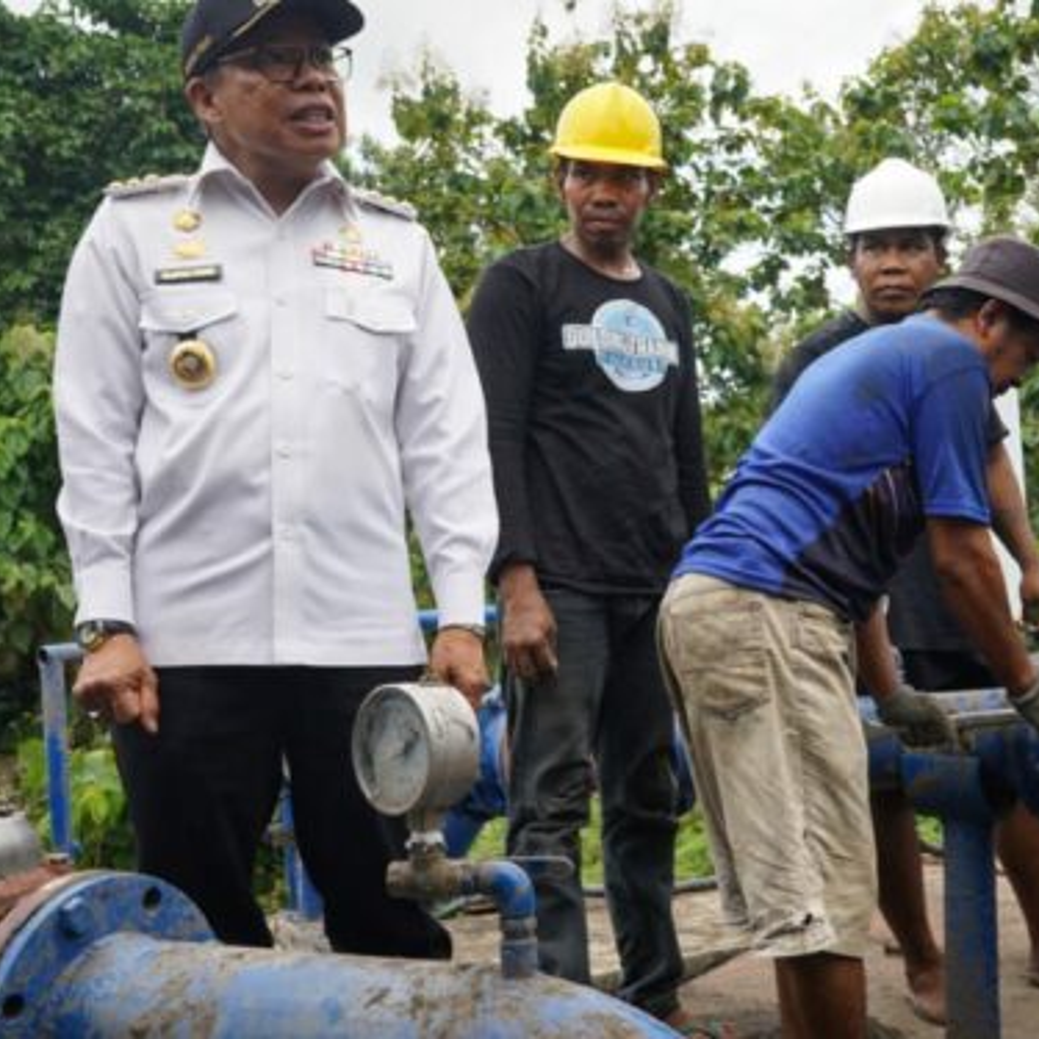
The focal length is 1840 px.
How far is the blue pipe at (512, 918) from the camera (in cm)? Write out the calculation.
Endpoints: (490, 860), (533, 976)
Actual size ≈ 11.9 cm
Apparent size = √((533 - 490)² + (976 - 860)²) = 124 px
Depth = focal length × actual size / apparent size = 1840 × 11.9 / 124 = 176.6 cm
